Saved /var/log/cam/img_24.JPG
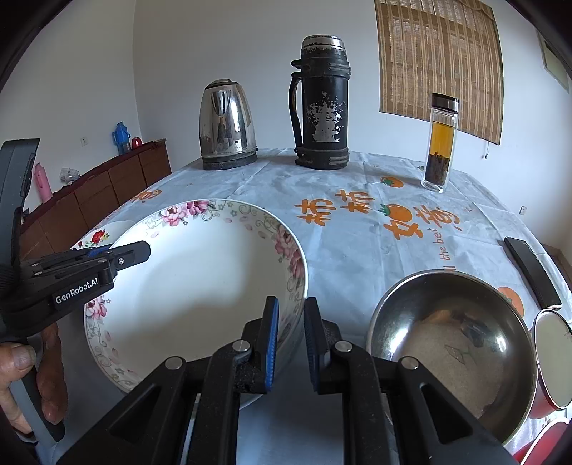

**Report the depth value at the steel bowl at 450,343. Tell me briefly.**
10.5 centimeters.

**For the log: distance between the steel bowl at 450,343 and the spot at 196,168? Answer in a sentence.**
The distance is about 65.5 centimeters.

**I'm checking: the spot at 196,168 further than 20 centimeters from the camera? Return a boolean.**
true

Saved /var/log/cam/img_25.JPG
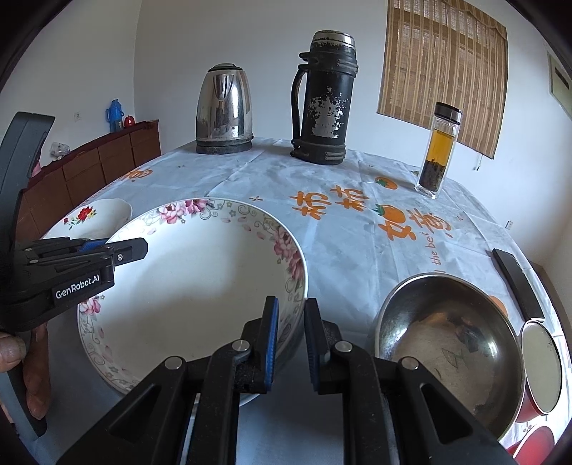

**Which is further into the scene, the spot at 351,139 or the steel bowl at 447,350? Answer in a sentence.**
The more distant is the spot at 351,139.

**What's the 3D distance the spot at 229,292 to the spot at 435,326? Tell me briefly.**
About 15.5 centimeters.

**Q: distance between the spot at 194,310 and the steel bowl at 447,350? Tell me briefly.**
About 18.6 centimeters.

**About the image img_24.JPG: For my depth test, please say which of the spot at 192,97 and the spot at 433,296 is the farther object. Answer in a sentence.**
It's the spot at 192,97.

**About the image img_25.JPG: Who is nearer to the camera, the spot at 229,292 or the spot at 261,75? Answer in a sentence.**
Pretty sure it's the spot at 229,292.

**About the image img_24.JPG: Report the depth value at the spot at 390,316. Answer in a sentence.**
I'd estimate 11.5 centimeters.

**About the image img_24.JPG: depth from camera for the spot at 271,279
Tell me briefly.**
Somewhere near 15.7 centimeters.

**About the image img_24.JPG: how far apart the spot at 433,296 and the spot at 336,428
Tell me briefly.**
Around 10.8 centimeters, point to point.

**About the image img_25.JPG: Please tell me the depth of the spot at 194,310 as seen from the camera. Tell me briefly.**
15.0 centimeters or so.

